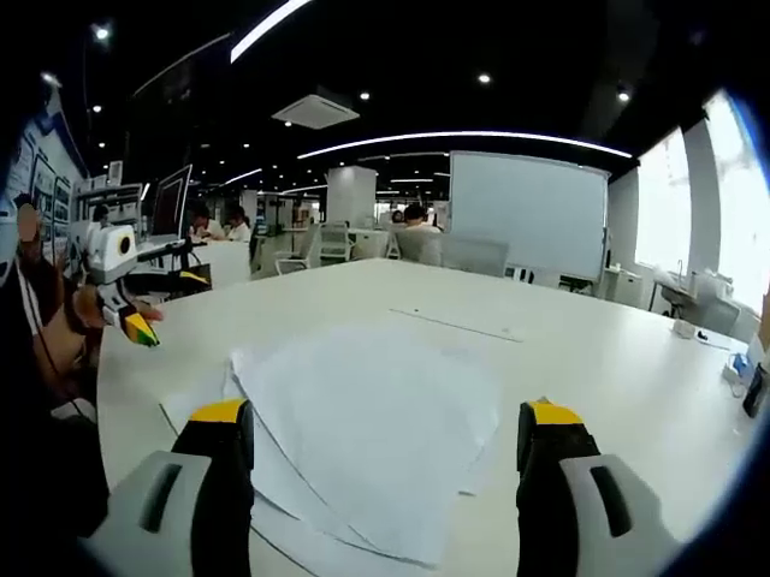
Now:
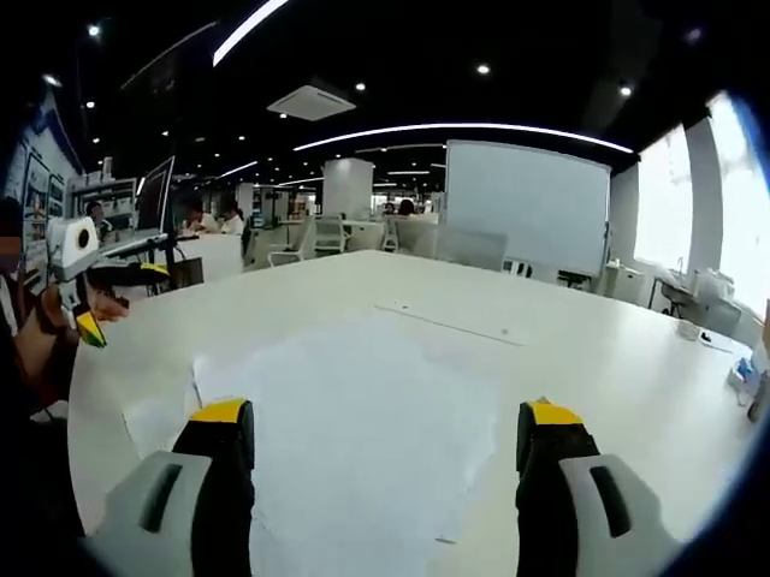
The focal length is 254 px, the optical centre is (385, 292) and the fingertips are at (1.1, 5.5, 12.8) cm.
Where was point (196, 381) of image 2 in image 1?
[236, 374]
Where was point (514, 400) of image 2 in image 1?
[515, 399]
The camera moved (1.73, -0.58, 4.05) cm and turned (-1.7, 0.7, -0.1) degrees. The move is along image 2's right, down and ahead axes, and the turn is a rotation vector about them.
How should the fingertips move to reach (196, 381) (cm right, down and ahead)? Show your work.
Same point in image 1: (236, 374)
Lens distortion: too large to triangulate
Estimated depth ≈ 20.7 cm
Right of the camera ≈ -20.6 cm
Down from the camera ≈ 9.8 cm
From the fingertips = (right, down, depth) - fingertips = (-20.6, 9.8, 20.7) - (1.1, 5.5, 12.8) = (-21.7, 4.3, 7.9) cm
Between the fingers? no
